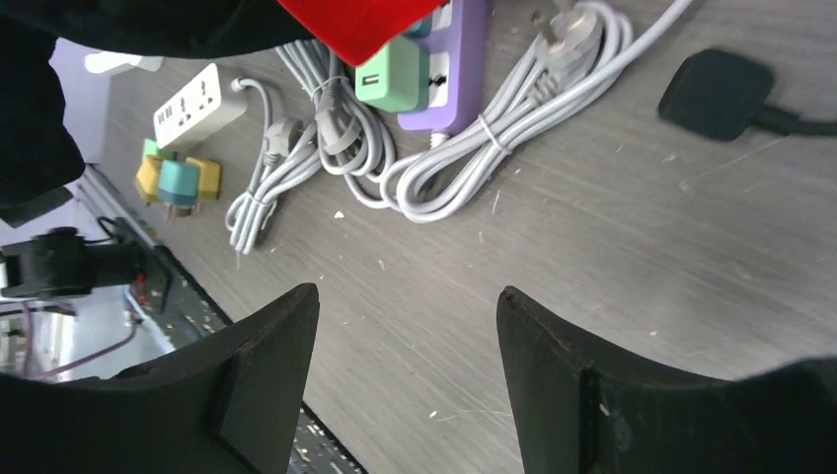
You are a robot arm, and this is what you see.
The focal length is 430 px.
### If the purple power strip at (454, 43) and the teal plug at (179, 173) swapped places, on which side of the teal plug at (179, 173) would the purple power strip at (454, 43) then be in the image, left or right?
left

### Nudging the teal plug at (179, 173) so it sits further from the image's vertical centre line means moving it which way, right or left?
left

### Applying a synthetic depth-of-field filter focused right near the lens, which would lose less detail, the teal plug at (179, 173) or the purple power strip at (454, 43)?
the purple power strip

